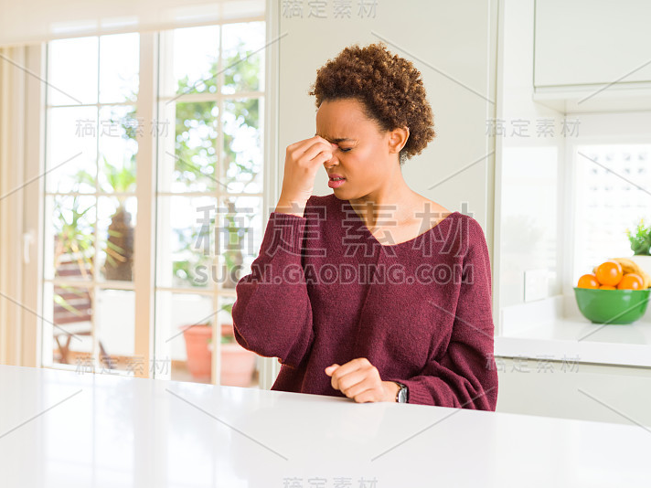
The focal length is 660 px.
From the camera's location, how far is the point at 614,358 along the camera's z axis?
158 centimetres

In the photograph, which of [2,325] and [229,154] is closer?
[2,325]

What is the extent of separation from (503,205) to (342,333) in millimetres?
739

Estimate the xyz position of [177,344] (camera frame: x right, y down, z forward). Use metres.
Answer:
(-1.25, 0.85, 5.64)

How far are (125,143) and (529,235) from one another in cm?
403

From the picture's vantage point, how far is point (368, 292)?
111cm

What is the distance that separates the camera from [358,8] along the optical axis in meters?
1.80

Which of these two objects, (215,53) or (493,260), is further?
(215,53)

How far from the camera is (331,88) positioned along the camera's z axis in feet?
3.67

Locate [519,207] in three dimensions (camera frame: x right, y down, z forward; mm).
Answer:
(533, -99, 1817)

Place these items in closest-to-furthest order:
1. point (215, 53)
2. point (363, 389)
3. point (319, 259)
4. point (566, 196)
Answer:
1. point (363, 389)
2. point (319, 259)
3. point (566, 196)
4. point (215, 53)

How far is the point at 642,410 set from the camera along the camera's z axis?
5.10 ft

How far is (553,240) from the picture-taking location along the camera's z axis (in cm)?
217

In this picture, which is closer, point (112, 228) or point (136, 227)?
point (136, 227)

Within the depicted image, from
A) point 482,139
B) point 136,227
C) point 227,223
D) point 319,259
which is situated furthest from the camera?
point 227,223

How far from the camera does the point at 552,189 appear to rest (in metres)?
2.15

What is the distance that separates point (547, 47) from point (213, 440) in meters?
1.57

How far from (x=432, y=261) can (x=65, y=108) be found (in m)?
2.38

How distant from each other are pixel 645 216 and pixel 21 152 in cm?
252

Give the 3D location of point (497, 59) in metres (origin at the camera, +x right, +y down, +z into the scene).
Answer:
(0.43, -0.46, 1.66)

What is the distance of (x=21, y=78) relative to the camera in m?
2.92

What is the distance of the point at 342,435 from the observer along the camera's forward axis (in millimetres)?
614

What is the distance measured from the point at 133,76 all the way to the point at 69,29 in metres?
2.50
